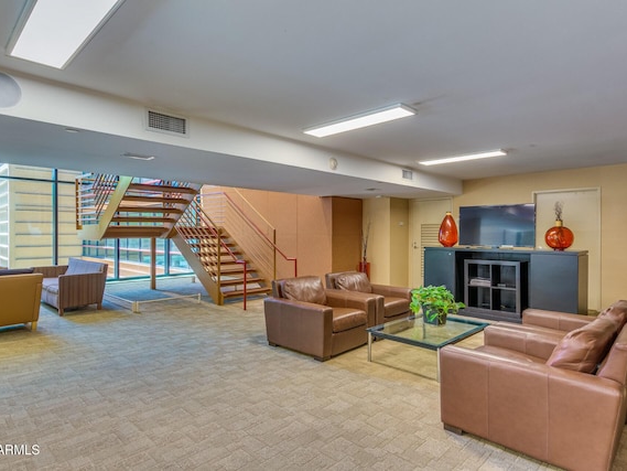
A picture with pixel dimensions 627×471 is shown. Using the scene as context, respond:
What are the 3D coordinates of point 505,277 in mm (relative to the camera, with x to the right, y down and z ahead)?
(3165, 691, 6264)

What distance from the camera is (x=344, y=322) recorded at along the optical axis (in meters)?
4.23

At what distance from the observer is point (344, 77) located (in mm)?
2775

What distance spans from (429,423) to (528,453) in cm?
67

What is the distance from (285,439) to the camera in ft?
8.44

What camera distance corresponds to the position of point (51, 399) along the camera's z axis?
10.3ft

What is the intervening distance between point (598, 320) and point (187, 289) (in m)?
7.91

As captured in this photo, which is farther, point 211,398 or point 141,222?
point 141,222

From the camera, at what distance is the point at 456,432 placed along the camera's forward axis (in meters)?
2.62

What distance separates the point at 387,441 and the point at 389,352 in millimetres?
1843

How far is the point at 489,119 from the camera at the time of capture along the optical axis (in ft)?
12.4

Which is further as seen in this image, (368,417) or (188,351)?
(188,351)

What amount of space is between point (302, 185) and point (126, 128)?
345 centimetres

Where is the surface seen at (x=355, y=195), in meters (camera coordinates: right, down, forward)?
(0.88, -0.84, 7.99)

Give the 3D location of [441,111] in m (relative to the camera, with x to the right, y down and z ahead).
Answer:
(1.19, -1.14, 3.52)

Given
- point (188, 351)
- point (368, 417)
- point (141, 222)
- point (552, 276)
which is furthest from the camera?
point (141, 222)

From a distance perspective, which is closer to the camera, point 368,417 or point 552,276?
point 368,417

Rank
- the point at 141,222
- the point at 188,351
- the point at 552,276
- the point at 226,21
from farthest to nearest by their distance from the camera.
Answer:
the point at 141,222
the point at 552,276
the point at 188,351
the point at 226,21

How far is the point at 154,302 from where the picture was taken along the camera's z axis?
7337 millimetres

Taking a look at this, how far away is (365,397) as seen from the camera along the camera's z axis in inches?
126

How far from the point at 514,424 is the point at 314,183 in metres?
4.44

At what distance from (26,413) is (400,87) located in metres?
3.82

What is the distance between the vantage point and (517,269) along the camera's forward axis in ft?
19.2
